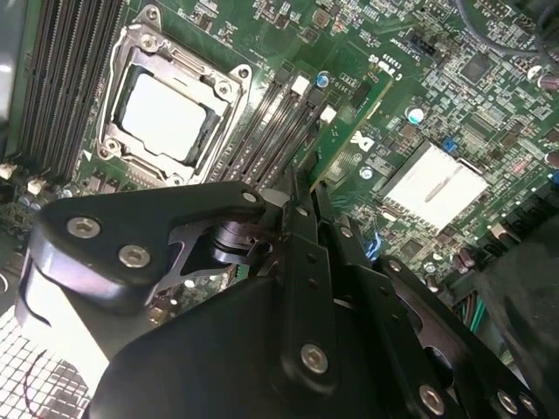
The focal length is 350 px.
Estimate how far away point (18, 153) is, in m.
0.230
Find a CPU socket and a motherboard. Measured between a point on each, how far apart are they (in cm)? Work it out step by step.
CPU socket: at (171, 111), depth ≈ 20.1 cm
Motherboard: at (428, 130), depth ≈ 19.8 cm
Gap in the image plane ≈ 14.9 cm
Depth gap = 20.1 - 19.8 = 0.3 cm
Total distance = √(gap in the image plane² + depth gap²) = √(14.9² + 0.3²) = 14.9 cm
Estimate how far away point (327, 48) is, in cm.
18.1
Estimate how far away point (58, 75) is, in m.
0.201
